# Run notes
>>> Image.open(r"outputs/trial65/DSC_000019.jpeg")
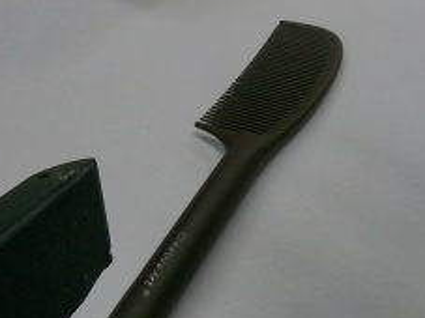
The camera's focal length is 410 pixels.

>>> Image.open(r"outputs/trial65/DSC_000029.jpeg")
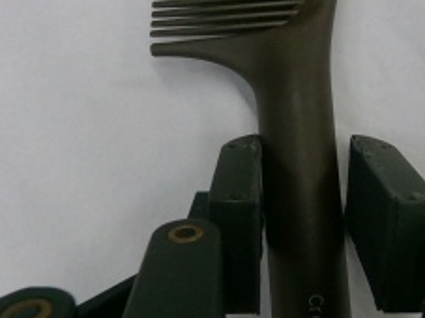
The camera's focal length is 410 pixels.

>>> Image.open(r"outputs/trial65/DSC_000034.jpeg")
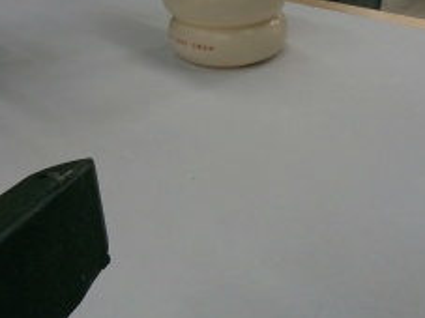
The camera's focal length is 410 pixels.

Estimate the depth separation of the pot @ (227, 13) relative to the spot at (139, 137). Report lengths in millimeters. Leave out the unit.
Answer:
44
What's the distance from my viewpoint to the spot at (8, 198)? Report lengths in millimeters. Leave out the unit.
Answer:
74
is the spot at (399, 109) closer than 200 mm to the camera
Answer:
No
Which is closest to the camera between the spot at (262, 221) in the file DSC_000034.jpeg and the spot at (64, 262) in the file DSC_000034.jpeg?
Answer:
spot at (64, 262) in the file DSC_000034.jpeg
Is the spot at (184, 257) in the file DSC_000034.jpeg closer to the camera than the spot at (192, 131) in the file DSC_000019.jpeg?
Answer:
Yes
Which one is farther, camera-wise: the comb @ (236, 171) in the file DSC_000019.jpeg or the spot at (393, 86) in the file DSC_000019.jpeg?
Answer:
spot at (393, 86) in the file DSC_000019.jpeg
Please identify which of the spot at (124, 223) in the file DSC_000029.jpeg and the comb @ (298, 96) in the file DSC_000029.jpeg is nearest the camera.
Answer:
comb @ (298, 96) in the file DSC_000029.jpeg
